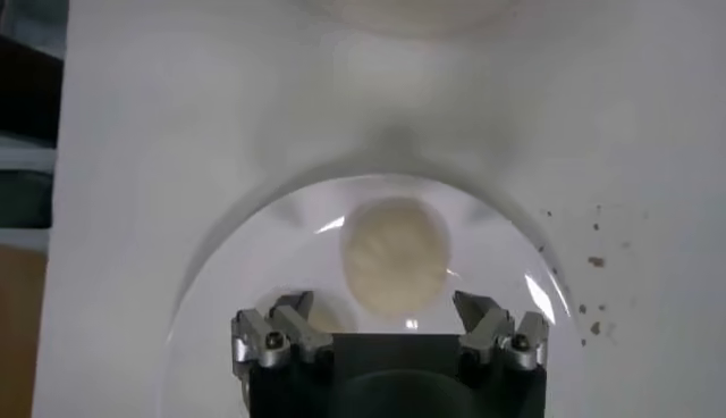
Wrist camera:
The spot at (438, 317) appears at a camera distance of 302mm.
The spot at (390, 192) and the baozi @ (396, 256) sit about 52mm from each other.
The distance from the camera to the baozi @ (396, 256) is 297mm.
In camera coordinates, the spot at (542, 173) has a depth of 319mm.
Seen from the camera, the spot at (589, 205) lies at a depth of 321mm.
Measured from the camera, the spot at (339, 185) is 280mm away.
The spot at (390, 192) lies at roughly 286mm from the camera.
